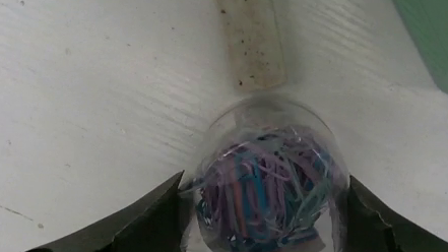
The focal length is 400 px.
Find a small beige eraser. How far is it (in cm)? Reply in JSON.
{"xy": [244, 11], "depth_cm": 14.4}
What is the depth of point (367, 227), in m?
0.099
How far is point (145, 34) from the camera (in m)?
0.156
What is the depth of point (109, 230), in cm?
9.0
